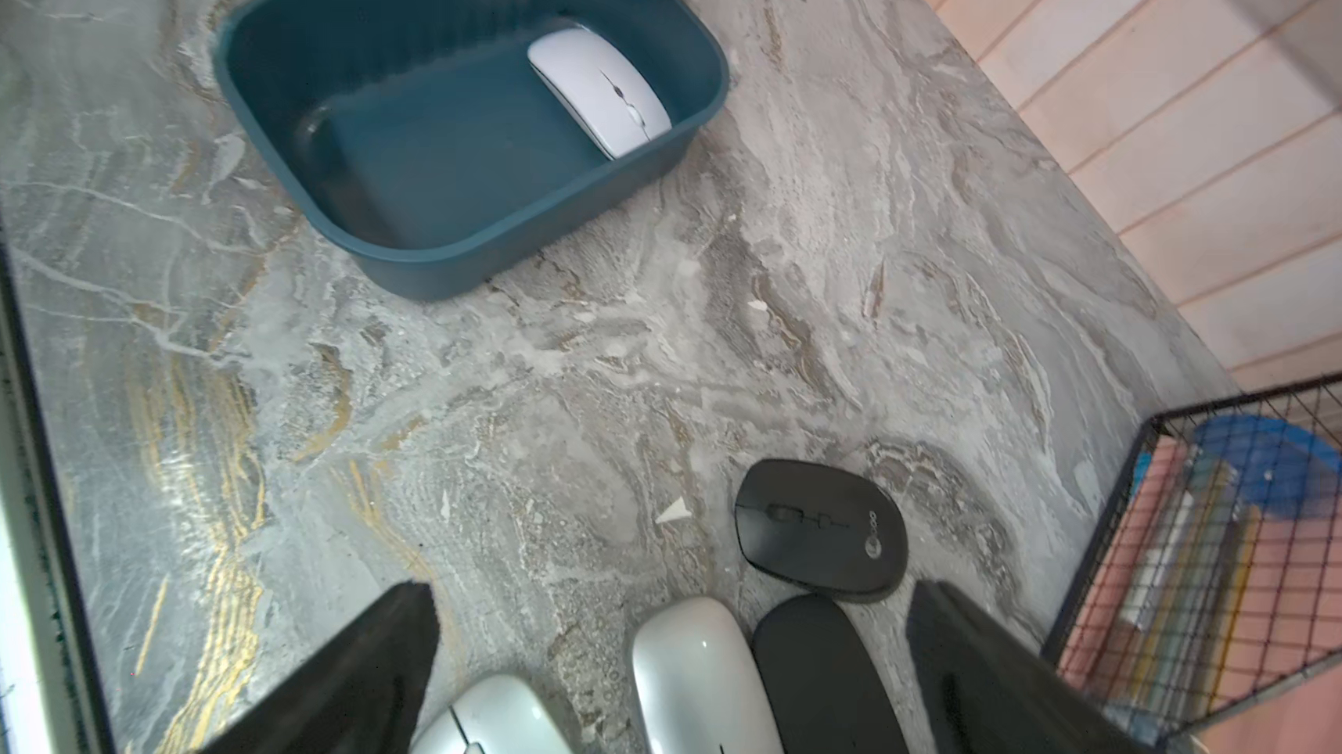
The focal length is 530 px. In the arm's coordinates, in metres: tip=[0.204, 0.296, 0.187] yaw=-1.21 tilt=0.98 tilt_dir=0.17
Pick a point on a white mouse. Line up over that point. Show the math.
White mouse: at (709, 722)
Going straight down, the gripper lands at: (576, 610)
Offset right in the picture: about 0.057 m
Offset up in the picture: about -0.038 m
Picture right, in the arm's axes = (cos(yaw), sin(yaw)) = (cos(-1.21), sin(-1.21)) = (0.353, -0.936)
Picture up, in the arm's axes = (-sin(yaw), cos(yaw)) = (0.936, 0.353)
Move = offset right * picture right + offset up * picture up = 0.057 * (0.353, -0.936) + (-0.038) * (0.936, 0.353) = (-0.015, -0.067) m
Target = tip + move = (0.204, 0.296) + (-0.015, -0.067) = (0.189, 0.229) m
Distance to move = sqrt((-0.015)^2 + (-0.067)^2) = 0.069 m
Lined up already (within 0.02 m)? 0.069 >= 0.02, so no
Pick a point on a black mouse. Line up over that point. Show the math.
Black mouse: at (818, 520)
Going straight down, the gripper lands at: (576, 610)
Offset right in the picture: about 0.113 m
Offset up in the picture: about 0.039 m
Picture right, in the arm's axes = (cos(yaw), sin(yaw)) = (cos(-1.21), sin(-1.21)) = (0.353, -0.936)
Picture up, in the arm's axes = (-sin(yaw), cos(yaw)) = (0.936, 0.353)
Move = offset right * picture right + offset up * picture up = 0.113 * (0.353, -0.936) + 0.039 * (0.936, 0.353) = (0.076, -0.092) m
Target = tip + move = (0.204, 0.296) + (0.076, -0.092) = (0.280, 0.204) m
Distance to move = sqrt(0.076^2 + (-0.092)^2) = 0.119 m
Lined up already (within 0.02 m)? 0.119 >= 0.02, so no
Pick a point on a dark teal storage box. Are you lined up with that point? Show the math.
Dark teal storage box: at (411, 132)
Going straight down, the gripper lands at: (576, 610)
Offset right in the picture: about -0.123 m
Offset up in the picture: about 0.235 m
Picture right, in the arm's axes = (cos(yaw), sin(yaw)) = (cos(-1.21), sin(-1.21)) = (0.353, -0.936)
Picture up, in the arm's axes = (-sin(yaw), cos(yaw)) = (0.936, 0.353)
Move = offset right * picture right + offset up * picture up = -0.123 * (0.353, -0.936) + 0.235 * (0.936, 0.353) = (0.177, 0.198) m
Target = tip + move = (0.204, 0.296) + (0.177, 0.198) = (0.381, 0.494) m
Distance to move = sqrt(0.177^2 + 0.198^2) = 0.266 m
Lined up (within 0.02 m)? 0.266 >= 0.02, so no
